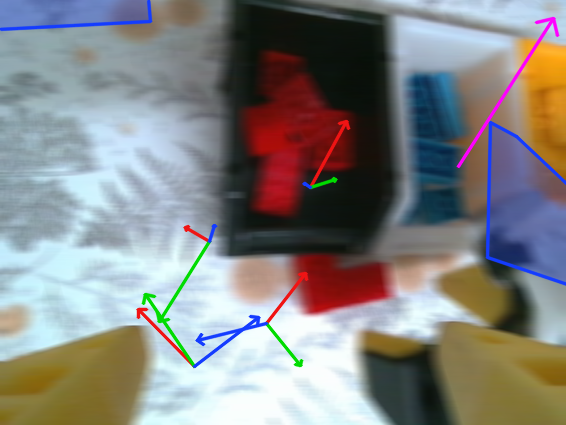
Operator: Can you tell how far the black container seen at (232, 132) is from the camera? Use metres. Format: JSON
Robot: {"answer_m": 0.218}
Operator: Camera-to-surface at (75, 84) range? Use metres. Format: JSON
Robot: {"answer_m": 0.269}
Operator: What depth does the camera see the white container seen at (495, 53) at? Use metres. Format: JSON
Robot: {"answer_m": 0.293}
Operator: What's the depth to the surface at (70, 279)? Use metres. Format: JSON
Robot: {"answer_m": 0.254}
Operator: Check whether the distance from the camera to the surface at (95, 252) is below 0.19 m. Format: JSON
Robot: {"answer": false}
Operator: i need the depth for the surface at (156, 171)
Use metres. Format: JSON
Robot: {"answer_m": 0.278}
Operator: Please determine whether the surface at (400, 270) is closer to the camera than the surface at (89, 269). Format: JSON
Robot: {"answer": false}
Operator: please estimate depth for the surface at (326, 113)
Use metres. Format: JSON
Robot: {"answer_m": 0.272}
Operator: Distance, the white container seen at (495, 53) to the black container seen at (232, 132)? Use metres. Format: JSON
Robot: {"answer_m": 0.243}
